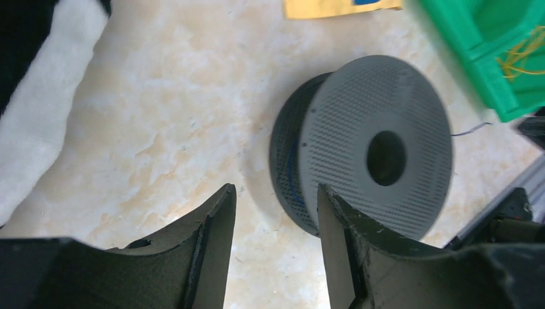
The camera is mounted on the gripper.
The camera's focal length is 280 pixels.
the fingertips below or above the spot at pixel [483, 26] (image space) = below
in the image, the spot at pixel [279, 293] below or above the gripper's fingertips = below
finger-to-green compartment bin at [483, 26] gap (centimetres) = 43.6
